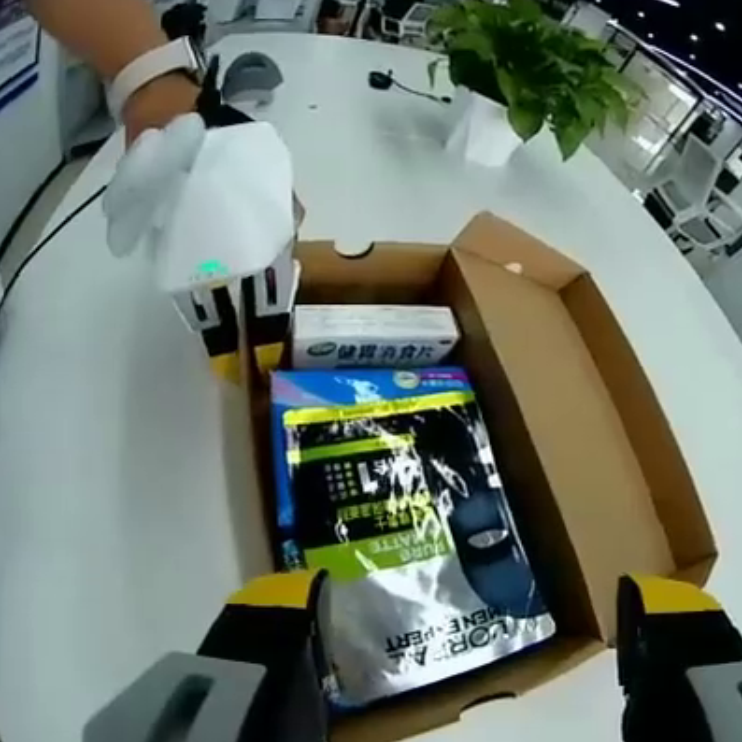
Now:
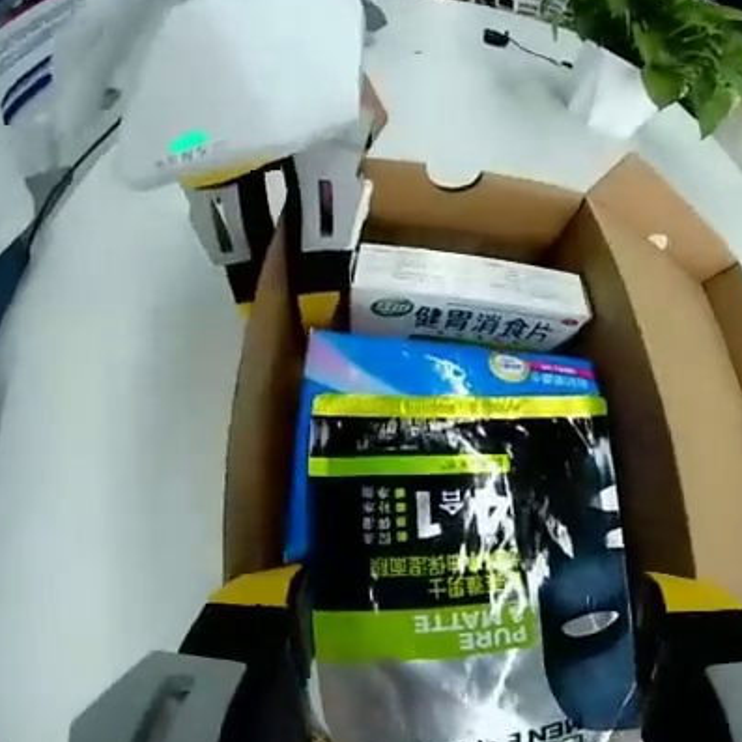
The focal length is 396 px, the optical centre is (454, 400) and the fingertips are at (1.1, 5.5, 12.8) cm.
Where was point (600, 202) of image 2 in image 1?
[462, 249]
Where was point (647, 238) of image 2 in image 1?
[504, 267]
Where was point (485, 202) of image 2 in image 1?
[377, 262]
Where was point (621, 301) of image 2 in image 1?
[478, 324]
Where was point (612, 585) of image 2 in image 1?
[498, 512]
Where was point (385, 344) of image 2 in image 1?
[321, 374]
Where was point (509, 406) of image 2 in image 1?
[409, 404]
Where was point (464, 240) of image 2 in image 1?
[365, 288]
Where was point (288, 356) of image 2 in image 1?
[256, 390]
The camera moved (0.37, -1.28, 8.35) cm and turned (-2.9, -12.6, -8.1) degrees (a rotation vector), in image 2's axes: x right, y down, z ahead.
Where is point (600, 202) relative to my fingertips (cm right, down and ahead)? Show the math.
Same point in image 1: (462, 249)
Lens distortion: too large to triangulate
Depth by eye ≈ 19.9 cm
Right of the camera ≈ 8.5 cm
Down from the camera ≈ -11.5 cm
Offset = (right, down, depth) - fingertips = (8.5, -11.5, 19.9) - (1.1, 5.5, 12.8) = (7.4, -17.0, 7.1) cm
Between the fingers? no
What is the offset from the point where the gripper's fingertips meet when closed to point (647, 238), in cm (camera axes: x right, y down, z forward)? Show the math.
Same point in image 1: (504, 267)
Lens distortion: too large to triangulate
Depth by eye ≈ 22.5 cm
Right of the camera ≈ 12.8 cm
Down from the camera ≈ -10.8 cm
Offset = (right, down, depth) - fingertips = (12.8, -10.8, 22.5) - (1.1, 5.5, 12.8) = (11.7, -16.3, 9.7) cm
Between the fingers? no
